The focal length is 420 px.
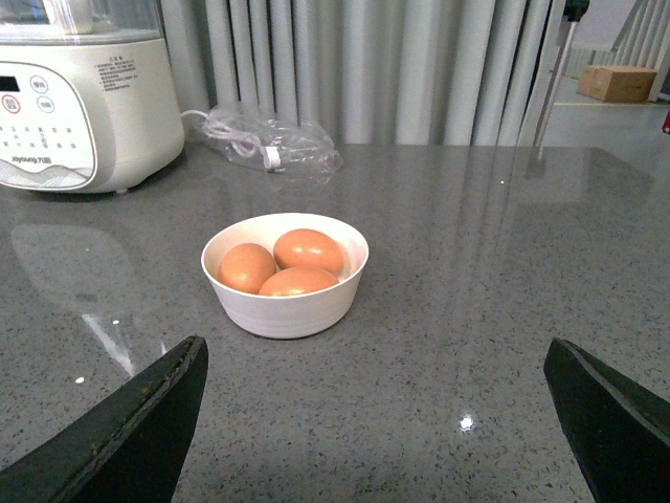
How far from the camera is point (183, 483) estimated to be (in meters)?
0.201

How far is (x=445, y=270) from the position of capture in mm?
364

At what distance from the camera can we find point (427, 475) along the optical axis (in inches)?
8.05

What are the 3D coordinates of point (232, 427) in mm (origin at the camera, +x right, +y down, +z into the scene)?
(-56, 93, 228)

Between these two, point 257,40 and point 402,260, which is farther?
point 257,40

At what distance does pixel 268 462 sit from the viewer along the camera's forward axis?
21.0 cm

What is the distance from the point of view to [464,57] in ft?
2.111

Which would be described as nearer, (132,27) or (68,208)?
(68,208)

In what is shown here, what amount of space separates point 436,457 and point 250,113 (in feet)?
1.913

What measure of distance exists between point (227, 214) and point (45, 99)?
210 millimetres

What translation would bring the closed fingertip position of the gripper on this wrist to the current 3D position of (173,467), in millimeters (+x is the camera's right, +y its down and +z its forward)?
(-41, 21, -16)

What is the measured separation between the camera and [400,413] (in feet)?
0.772

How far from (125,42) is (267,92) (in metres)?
0.254

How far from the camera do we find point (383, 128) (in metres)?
0.724

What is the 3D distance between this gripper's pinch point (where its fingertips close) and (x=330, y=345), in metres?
0.186

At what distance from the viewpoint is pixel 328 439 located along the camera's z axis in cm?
22.1

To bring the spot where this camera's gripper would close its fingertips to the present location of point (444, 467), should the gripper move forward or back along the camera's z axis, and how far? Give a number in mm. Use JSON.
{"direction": "forward", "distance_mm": 107}

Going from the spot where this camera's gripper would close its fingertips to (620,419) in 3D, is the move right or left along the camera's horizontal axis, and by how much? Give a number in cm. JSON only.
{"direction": "right", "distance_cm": 4.5}

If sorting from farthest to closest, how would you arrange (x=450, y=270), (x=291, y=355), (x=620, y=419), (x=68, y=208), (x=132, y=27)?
(x=132, y=27) → (x=68, y=208) → (x=450, y=270) → (x=291, y=355) → (x=620, y=419)

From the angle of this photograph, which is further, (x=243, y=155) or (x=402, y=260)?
(x=243, y=155)

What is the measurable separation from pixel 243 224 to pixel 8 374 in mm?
181

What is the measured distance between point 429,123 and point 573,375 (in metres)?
0.675

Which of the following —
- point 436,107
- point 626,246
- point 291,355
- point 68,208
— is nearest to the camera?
point 291,355

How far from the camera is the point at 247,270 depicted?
290 millimetres

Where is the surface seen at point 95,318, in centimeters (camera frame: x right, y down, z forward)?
(-17.8, 4.5, 30.6)

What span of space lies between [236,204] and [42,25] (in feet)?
0.879

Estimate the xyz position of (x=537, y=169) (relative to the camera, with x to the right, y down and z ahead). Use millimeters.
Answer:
(287, -124, 589)
